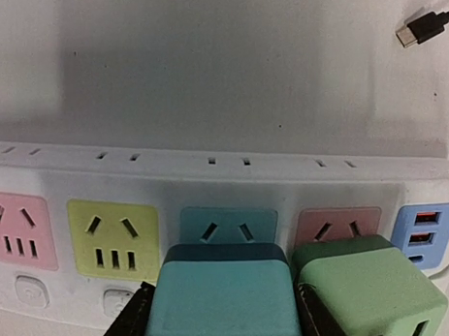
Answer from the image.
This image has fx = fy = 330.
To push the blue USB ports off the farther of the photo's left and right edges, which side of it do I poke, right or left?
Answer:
Right
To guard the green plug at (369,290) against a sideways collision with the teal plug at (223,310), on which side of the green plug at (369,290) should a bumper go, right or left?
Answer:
Left
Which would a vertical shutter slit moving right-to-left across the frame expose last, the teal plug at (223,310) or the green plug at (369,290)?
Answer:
The teal plug
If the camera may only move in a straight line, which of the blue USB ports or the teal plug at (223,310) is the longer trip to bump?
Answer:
The blue USB ports
